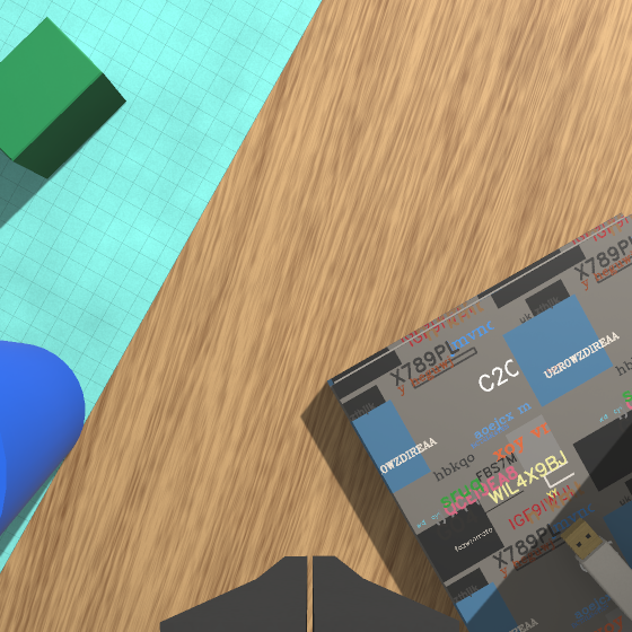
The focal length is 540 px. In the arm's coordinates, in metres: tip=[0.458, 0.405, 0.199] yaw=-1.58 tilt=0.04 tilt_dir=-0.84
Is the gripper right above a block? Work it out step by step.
Block: at (51, 99)
Where the gripper would land: (300, 423)
Error right in the image: about -0.097 m
Error up in the image: about 0.133 m
Image right, in the arm's axes = (cos(yaw), sin(yaw)) = (cos(-1.58), sin(-1.58)) = (-0.009, -1.000)
Image up, in the arm's axes = (-sin(yaw), cos(yaw)) = (1.000, -0.009)
Move = error right * image right + error up * image up = -0.097 * (-0.009, -1.000) + 0.133 * (1.000, -0.009) = (0.134, 0.096) m
Target = tip + move = (0.458, 0.405) + (0.134, 0.096) = (0.592, 0.501) m
Distance to move = sqrt(0.134^2 + 0.096^2) = 0.165 m
Lined up (within 0.02 m)? 0.165 >= 0.02, so no
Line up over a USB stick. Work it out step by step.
USB stick: at (602, 563)
Where the gripper would land: (300, 423)
Error right in the image: about 0.128 m
Error up in the image: about -0.056 m
Image right, in the arm's axes = (cos(yaw), sin(yaw)) = (cos(-1.58), sin(-1.58)) = (-0.009, -1.000)
Image up, in the arm's axes = (-sin(yaw), cos(yaw)) = (1.000, -0.009)
Move = error right * image right + error up * image up = 0.128 * (-0.009, -1.000) + (-0.056) * (1.000, -0.009) = (-0.057, -0.127) m
Target = tip + move = (0.458, 0.405) + (-0.057, -0.127) = (0.401, 0.278) m
Distance to move = sqrt((-0.057)^2 + (-0.127)^2) = 0.139 m
Lined up already (within 0.02 m)? 0.139 >= 0.02, so no
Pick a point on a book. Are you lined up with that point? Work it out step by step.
Book: at (514, 436)
Where the gripper would land: (300, 423)
Error right in the image: about 0.092 m
Error up in the image: about -0.003 m
Image right, in the arm's axes = (cos(yaw), sin(yaw)) = (cos(-1.58), sin(-1.58)) = (-0.009, -1.000)
Image up, in the arm's axes = (-sin(yaw), cos(yaw)) = (1.000, -0.009)
Move = error right * image right + error up * image up = 0.092 * (-0.009, -1.000) + (-0.003) * (1.000, -0.009) = (-0.004, -0.092) m
Target = tip + move = (0.458, 0.405) + (-0.004, -0.092) = (0.454, 0.313) m
Distance to move = sqrt((-0.004)^2 + (-0.092)^2) = 0.092 m
Lined up (within 0.02 m)? 0.092 >= 0.02, so no
